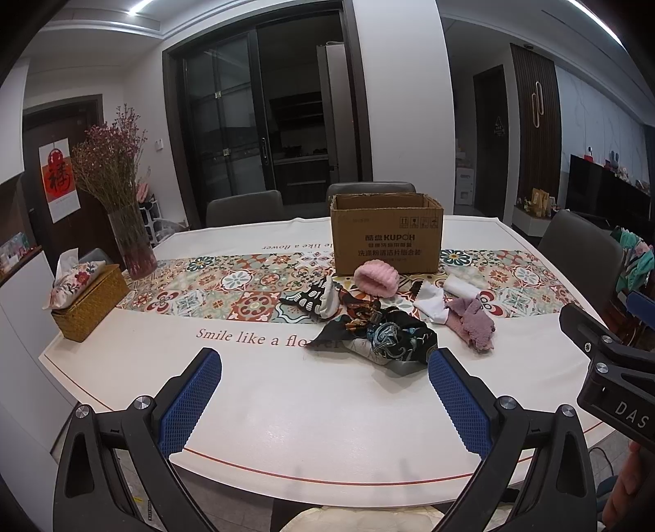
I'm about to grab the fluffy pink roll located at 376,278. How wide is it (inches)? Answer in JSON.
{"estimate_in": 3.4}

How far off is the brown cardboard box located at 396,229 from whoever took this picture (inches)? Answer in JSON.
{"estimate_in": 19.1}

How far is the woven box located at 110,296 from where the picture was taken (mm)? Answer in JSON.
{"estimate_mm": 529}

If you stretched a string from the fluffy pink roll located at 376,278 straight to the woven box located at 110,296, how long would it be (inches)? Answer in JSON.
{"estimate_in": 28.3}

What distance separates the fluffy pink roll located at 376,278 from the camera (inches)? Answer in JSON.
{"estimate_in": 18.1}

